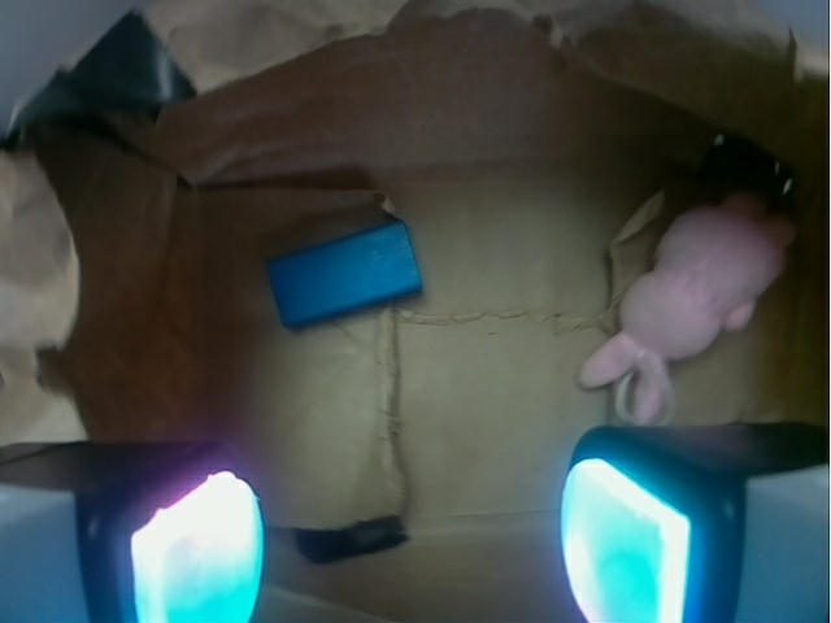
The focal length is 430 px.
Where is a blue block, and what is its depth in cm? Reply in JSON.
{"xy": [347, 271], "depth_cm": 20.5}
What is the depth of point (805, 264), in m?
0.176
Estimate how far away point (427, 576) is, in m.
0.202
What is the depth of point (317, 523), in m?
0.207
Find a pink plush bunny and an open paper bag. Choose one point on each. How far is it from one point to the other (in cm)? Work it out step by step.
Pink plush bunny: at (694, 299), depth ≈ 16.7 cm
Open paper bag: at (429, 78), depth ≈ 16.5 cm
Offset in the image plane ≈ 13.8 cm
Depth offset = 16.7 - 16.5 = 0.2 cm
Straight-line distance = √(offset in the image plane² + depth offset²) = √(13.8² + 0.2²) = 13.8 cm
